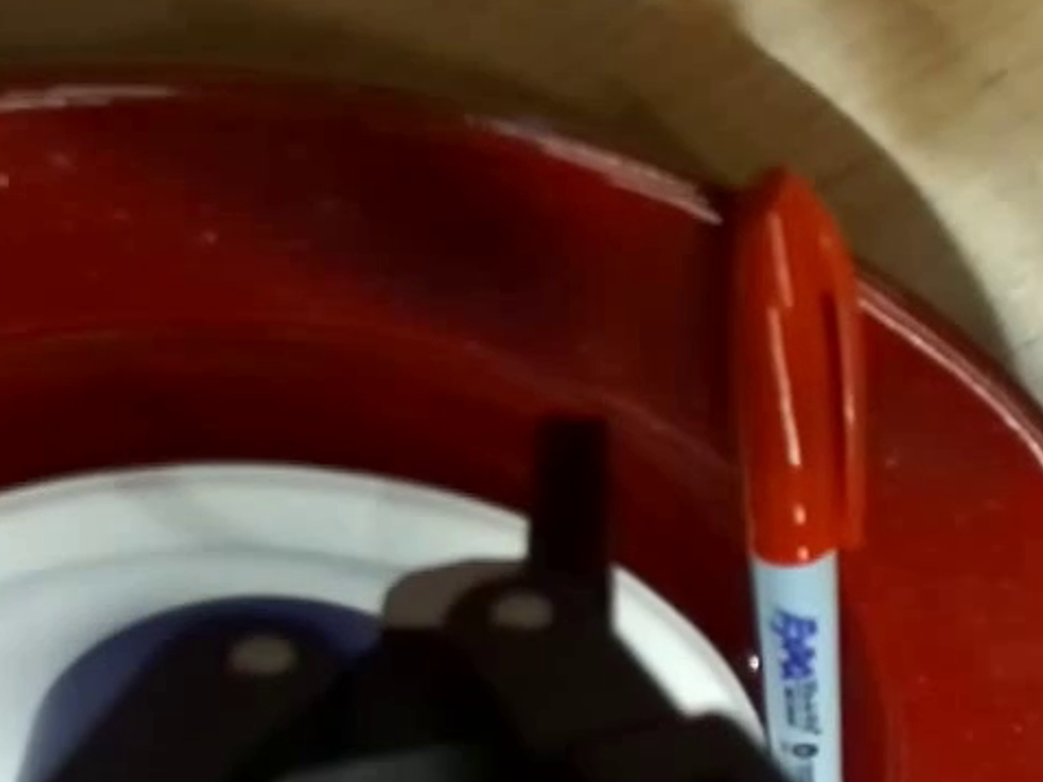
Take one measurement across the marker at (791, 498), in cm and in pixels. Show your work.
Real span ≈ 1.3 cm
Opposite edges: (742, 500), (862, 496)
Span in the image = sqrt((862 - 742)^2 + (500 - 496)^2) = 120 px
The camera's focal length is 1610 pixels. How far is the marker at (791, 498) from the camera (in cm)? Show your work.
Depth = focal length * real span / span in the image = 1610 * 1.3 / 120 = 17.4 cm
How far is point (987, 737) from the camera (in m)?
0.216
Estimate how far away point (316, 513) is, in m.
0.187
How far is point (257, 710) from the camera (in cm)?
10.8
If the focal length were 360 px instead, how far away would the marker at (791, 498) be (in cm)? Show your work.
Depth = focal length * real span / span in the image = 360 * 1.3 / 120 = 3.9 cm
